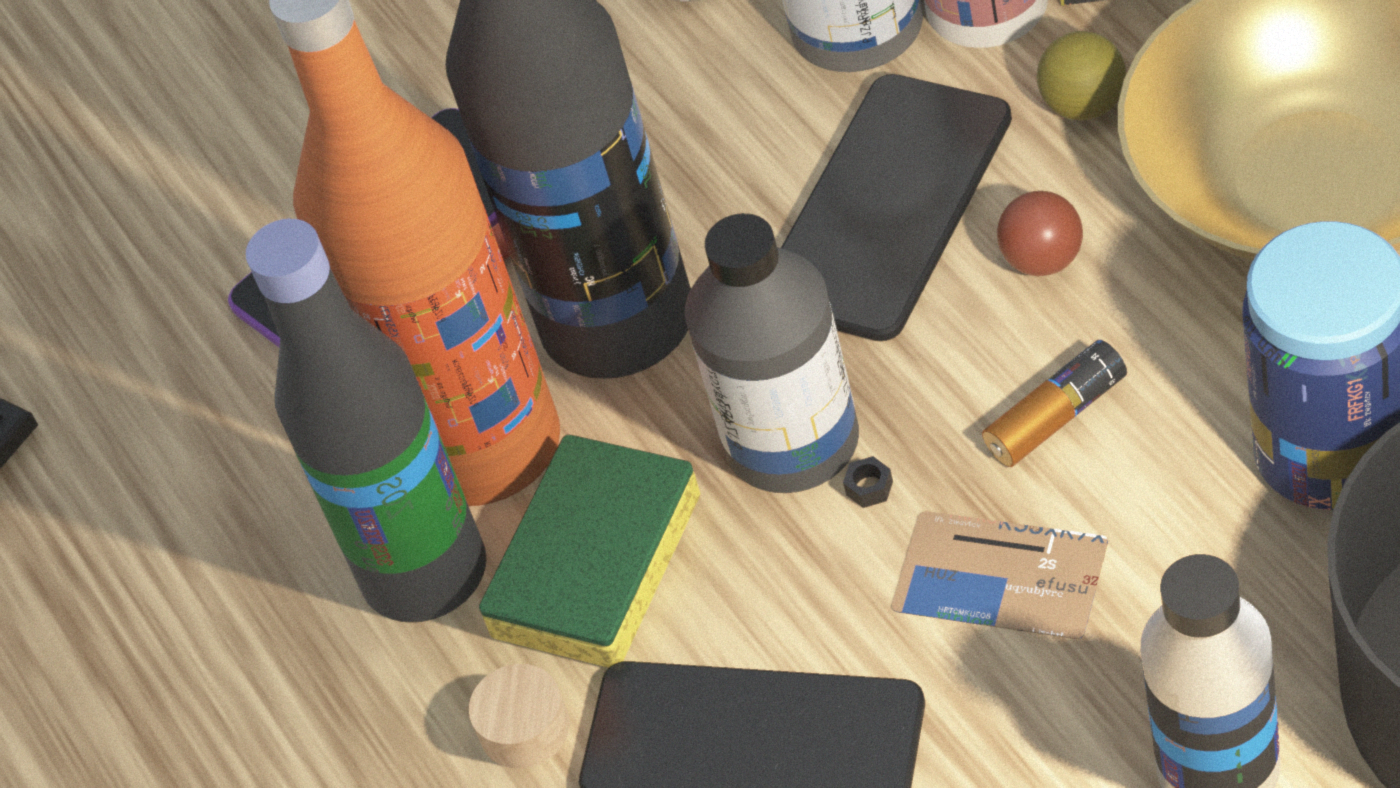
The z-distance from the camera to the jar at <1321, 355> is 1.34 m.
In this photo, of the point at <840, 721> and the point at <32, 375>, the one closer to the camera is the point at <840, 721>.
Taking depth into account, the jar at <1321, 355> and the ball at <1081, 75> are 0.26 m apart.
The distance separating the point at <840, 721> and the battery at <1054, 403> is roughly 0.18 m.
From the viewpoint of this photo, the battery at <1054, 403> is 1.47 m away.
